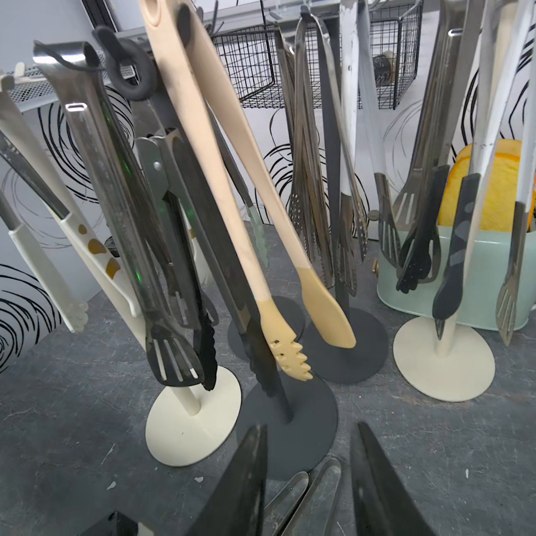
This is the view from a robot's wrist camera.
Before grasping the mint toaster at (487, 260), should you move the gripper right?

yes

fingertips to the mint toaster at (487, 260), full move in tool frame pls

right: 235 mm; down: 82 mm; forward: 297 mm

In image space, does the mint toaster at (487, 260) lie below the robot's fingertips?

no

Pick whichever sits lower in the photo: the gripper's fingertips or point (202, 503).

point (202, 503)

